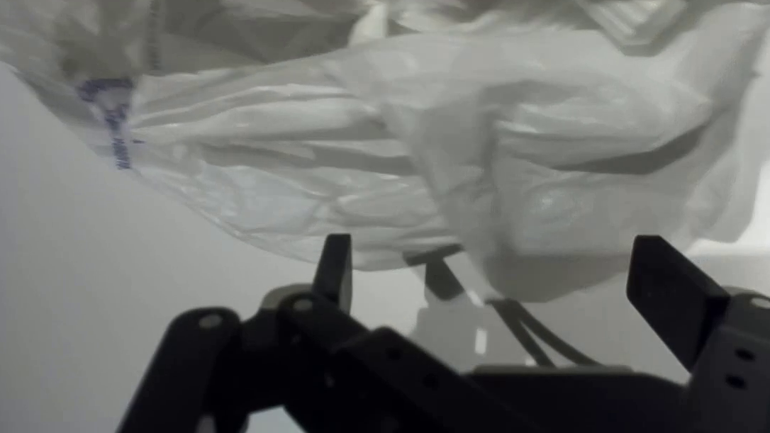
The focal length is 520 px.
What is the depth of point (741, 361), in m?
0.089
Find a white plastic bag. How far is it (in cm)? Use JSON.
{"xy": [387, 95], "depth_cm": 16.5}
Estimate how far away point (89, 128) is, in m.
0.204
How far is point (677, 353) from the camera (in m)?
0.134
